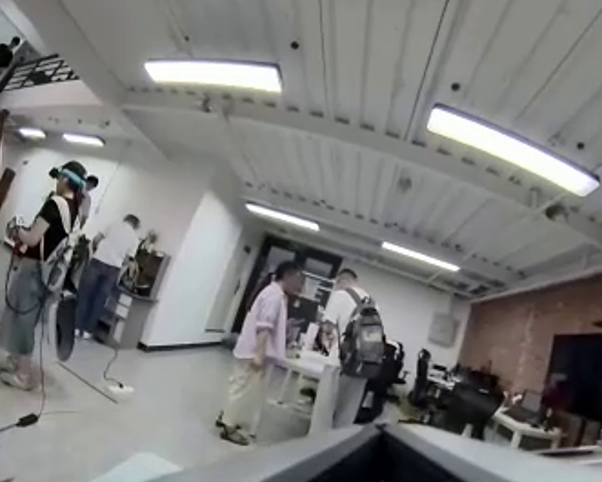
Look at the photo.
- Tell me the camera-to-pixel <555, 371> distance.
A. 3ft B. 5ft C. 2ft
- B. 5ft
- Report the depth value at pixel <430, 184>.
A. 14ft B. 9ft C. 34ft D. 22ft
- B. 9ft
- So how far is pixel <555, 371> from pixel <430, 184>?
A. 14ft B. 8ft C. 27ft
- B. 8ft
